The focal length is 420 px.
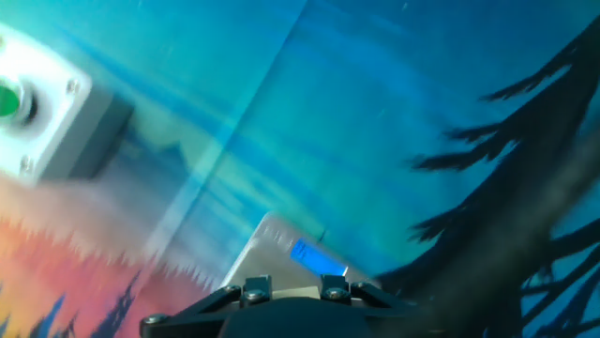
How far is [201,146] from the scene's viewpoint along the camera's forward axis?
344 millimetres

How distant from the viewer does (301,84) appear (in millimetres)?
347

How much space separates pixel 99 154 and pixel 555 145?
0.366 meters

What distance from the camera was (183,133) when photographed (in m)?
0.344

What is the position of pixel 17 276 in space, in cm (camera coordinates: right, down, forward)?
(-22.8, 8.9, 33.8)

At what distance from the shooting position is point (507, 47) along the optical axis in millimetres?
350

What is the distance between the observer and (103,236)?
0.340 meters

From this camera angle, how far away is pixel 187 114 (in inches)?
13.59

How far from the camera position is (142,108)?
1.130ft

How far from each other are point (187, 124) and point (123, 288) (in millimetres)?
141

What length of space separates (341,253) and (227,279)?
0.306ft

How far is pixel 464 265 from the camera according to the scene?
34.4cm

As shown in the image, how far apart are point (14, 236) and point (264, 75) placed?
23.8 cm

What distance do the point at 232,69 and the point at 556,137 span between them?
0.271 m

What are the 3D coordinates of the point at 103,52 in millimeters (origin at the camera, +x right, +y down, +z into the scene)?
(-162, -92, 346)

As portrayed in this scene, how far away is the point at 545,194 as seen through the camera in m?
0.347

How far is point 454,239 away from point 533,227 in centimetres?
6.6

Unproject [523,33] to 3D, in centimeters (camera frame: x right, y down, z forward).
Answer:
(18.2, -10.9, 35.1)
